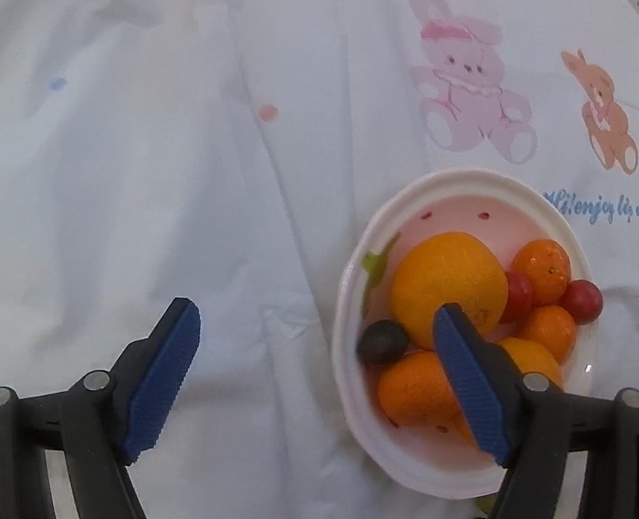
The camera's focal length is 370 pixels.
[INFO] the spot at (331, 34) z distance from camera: 0.217 m
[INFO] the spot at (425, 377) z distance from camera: 0.161 m
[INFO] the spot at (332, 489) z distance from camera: 0.167 m
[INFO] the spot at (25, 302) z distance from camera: 0.139 m
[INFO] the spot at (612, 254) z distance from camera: 0.242 m
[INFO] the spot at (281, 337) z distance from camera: 0.180 m
